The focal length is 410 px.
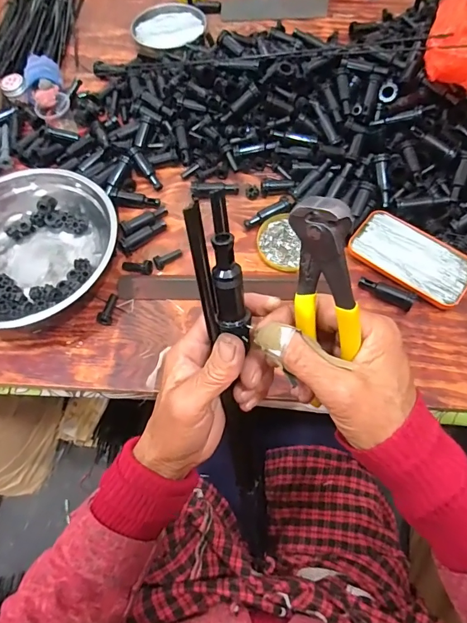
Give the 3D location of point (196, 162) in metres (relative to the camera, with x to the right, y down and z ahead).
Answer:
(-0.054, -0.217, 0.596)

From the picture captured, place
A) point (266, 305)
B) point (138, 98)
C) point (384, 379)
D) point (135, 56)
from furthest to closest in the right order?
point (135, 56), point (138, 98), point (266, 305), point (384, 379)

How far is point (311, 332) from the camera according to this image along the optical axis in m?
0.26

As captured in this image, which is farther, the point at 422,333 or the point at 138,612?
the point at 422,333

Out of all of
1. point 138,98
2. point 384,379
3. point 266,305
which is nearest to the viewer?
point 384,379

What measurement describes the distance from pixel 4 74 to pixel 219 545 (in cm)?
79.4

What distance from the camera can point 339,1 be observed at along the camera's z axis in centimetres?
78.5

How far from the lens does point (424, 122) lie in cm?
55.8

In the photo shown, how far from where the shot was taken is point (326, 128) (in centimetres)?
56.8

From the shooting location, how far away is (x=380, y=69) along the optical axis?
579mm

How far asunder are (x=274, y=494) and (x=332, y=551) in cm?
10.4

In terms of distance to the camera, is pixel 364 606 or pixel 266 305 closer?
pixel 266 305

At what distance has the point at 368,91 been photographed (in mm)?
569

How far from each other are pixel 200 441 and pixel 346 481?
0.32 meters

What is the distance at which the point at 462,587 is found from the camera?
270mm

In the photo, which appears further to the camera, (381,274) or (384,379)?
(381,274)

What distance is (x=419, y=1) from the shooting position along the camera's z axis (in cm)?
73.2

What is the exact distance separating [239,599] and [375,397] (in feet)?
1.03

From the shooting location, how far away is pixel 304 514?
20.75 inches

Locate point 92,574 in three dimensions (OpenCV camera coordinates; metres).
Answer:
(-0.101, 0.188, 0.299)

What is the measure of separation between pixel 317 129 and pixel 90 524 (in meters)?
0.54

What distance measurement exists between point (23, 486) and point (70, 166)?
89.4cm

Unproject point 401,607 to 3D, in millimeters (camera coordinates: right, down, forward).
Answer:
(187, 327, 463)
